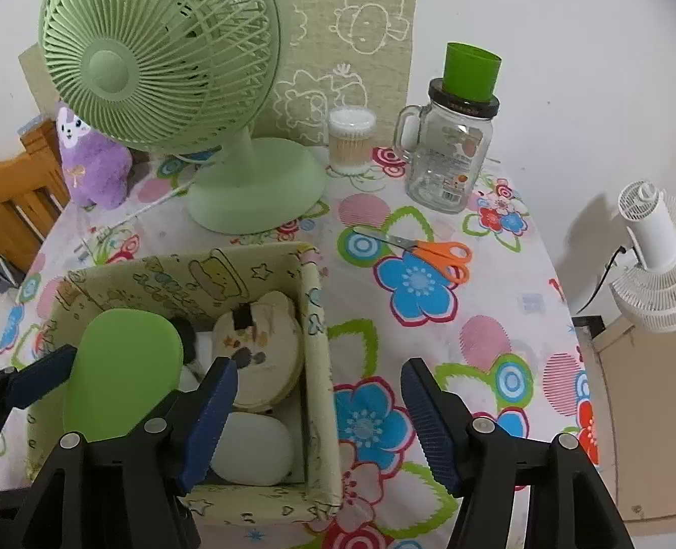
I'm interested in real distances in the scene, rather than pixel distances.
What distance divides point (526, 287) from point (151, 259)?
0.34 meters

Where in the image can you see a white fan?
[664, 267]

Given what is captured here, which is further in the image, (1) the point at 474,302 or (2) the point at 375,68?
(2) the point at 375,68

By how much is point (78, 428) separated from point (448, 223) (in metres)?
0.37

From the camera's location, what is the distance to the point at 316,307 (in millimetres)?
162

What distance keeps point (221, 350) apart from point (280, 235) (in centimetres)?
15.0

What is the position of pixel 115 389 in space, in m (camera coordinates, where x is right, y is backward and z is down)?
(-0.110, -0.118, 0.057)

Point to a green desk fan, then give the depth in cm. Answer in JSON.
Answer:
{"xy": [160, 50], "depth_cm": 12.2}

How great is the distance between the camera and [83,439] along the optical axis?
0.06 metres

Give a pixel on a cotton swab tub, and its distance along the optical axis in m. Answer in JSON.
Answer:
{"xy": [351, 141], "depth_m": 0.338}

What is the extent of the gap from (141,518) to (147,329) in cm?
11.6

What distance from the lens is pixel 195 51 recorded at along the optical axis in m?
0.13

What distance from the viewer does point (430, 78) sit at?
34.1 cm

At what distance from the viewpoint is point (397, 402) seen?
8.81 inches

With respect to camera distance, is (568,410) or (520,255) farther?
(520,255)

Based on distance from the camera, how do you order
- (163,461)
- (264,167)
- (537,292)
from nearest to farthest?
(163,461), (537,292), (264,167)

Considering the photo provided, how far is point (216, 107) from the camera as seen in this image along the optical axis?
0.17 m

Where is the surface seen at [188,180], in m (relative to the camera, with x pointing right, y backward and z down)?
(-0.204, -0.379, -0.132)

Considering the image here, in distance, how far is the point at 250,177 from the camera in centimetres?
33.6

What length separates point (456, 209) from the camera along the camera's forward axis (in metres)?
0.33

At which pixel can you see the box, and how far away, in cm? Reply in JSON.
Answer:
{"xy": [316, 343], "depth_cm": 15.0}
